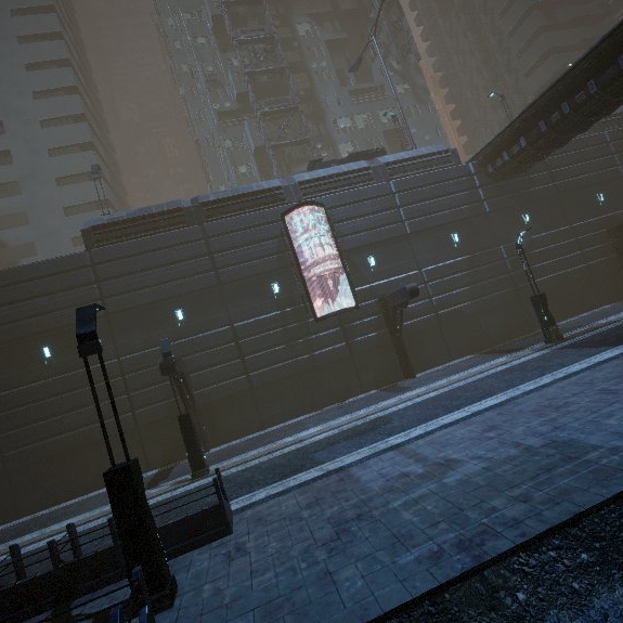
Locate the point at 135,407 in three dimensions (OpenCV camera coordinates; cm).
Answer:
(-895, 493, 1717)

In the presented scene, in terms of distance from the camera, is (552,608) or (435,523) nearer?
(552,608)

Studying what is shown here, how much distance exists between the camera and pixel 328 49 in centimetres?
4181

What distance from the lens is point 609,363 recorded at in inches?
458

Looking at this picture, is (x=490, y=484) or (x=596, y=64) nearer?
(x=490, y=484)

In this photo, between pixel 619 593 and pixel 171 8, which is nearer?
pixel 619 593

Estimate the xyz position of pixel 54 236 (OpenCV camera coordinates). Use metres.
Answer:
(-23.43, -6.77, 30.83)

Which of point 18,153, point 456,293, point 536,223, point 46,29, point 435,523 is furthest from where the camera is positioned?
point 46,29

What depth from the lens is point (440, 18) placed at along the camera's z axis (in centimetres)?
5417

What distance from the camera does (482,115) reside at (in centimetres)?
5442

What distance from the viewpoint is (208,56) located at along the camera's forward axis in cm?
3696

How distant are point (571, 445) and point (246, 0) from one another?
46622 mm

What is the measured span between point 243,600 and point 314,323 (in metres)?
15.0

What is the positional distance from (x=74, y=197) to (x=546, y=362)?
3814 centimetres

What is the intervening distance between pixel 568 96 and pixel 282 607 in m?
23.8

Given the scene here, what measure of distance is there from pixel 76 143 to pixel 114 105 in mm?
43605

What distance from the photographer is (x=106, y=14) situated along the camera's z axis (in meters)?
72.1

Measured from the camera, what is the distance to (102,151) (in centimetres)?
3637

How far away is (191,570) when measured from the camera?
667 centimetres

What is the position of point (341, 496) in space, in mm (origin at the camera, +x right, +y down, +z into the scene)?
(684, 4271, 7899)

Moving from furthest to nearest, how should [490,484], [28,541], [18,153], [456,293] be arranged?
[18,153]
[456,293]
[28,541]
[490,484]

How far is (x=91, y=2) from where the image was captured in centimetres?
7095

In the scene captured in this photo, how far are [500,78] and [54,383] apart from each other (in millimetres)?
59628
